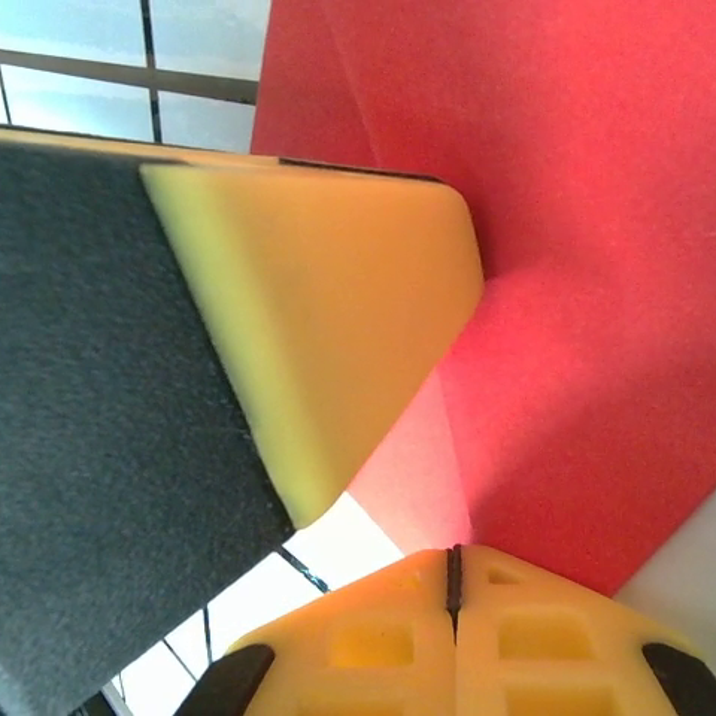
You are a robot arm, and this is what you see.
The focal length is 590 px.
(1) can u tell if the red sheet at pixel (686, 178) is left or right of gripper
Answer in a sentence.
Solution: To bring the tool in line with the red sheet at pixel (686, 178), nudge it right.
